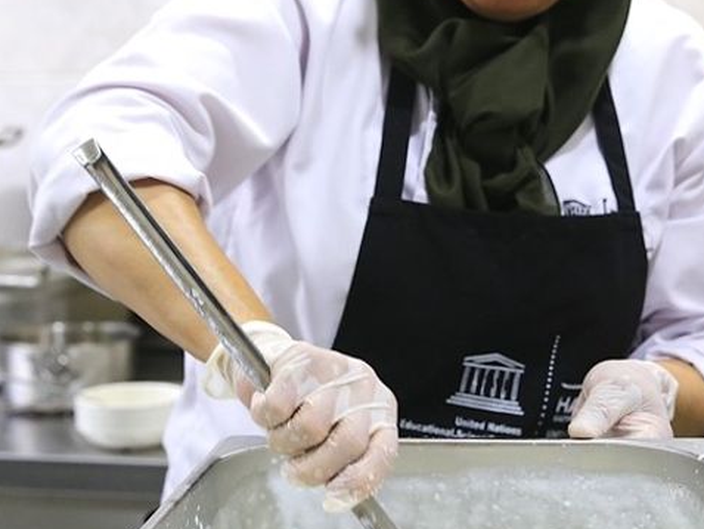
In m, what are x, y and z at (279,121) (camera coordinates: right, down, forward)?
(-0.07, -0.14, 1.61)

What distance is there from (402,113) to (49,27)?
4.69 ft

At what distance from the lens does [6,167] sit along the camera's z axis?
2962mm

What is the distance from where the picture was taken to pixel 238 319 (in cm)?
129

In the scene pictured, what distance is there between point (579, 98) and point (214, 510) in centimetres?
67

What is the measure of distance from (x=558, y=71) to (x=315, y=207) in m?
0.28

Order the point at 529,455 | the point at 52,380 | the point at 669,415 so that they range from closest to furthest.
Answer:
1. the point at 529,455
2. the point at 669,415
3. the point at 52,380

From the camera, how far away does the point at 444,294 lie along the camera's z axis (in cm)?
162

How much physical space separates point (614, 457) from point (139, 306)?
16.9 inches

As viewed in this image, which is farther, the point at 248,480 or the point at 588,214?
the point at 588,214

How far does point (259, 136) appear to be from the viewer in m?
1.57

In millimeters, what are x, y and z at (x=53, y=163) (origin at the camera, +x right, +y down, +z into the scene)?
(-248, -85, 1399)

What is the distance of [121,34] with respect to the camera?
2.90 meters

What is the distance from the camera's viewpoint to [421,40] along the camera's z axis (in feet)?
5.43

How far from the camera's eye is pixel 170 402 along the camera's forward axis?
7.16 ft

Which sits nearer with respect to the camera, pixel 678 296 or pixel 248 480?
pixel 248 480

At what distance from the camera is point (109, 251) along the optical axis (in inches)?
54.9

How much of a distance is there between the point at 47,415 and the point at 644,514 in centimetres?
136

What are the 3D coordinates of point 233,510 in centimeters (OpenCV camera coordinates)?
(-8, 18, 121)

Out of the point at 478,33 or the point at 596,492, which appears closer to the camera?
the point at 596,492

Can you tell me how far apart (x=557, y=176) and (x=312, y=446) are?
1.99 feet

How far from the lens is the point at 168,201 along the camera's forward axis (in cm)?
136

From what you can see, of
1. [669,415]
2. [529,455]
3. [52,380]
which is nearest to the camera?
[529,455]
